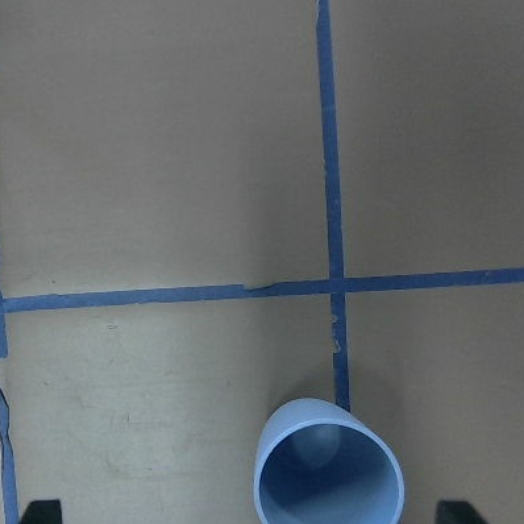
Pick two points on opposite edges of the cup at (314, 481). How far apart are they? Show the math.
Physical span ≈ 8.8 cm
Opposite edges: (254, 481), (403, 481)
Apparent span = 403 − 254 = 149 px
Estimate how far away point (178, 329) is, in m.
0.430
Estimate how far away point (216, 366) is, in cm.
43.0
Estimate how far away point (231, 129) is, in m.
0.420
